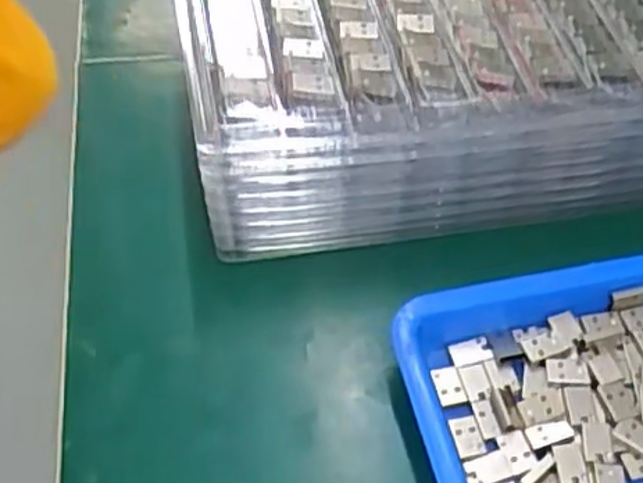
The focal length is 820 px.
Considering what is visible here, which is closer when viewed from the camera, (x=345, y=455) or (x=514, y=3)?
(x=345, y=455)

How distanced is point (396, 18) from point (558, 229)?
0.433 ft

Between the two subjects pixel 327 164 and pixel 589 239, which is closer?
pixel 327 164

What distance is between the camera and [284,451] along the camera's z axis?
331 millimetres

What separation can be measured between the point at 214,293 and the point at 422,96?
130mm

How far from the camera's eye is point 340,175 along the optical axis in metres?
0.365

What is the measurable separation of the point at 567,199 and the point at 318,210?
0.410 ft

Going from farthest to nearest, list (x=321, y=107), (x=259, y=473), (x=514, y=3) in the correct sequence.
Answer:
(x=514, y=3)
(x=321, y=107)
(x=259, y=473)

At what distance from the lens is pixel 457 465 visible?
31.1 cm

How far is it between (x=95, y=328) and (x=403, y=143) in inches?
6.21

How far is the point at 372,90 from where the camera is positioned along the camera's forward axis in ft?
1.210

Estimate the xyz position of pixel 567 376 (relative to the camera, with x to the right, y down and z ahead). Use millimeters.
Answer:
(103, 57, 335)

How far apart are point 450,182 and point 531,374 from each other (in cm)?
9.6

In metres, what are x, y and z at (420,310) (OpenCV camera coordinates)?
(0.041, 0.029, 0.344)

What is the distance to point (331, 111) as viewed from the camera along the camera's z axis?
35.9 centimetres

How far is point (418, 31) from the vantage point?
15.64 inches

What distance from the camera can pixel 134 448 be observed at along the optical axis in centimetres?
33.6

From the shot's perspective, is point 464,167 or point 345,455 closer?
point 345,455

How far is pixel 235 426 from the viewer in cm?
33.8

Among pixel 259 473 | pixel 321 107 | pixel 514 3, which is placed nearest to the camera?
pixel 259 473

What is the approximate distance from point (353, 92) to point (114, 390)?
0.531 ft

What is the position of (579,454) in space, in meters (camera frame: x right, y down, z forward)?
(0.102, 0.084, 0.312)

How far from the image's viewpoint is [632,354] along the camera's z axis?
34.2 cm
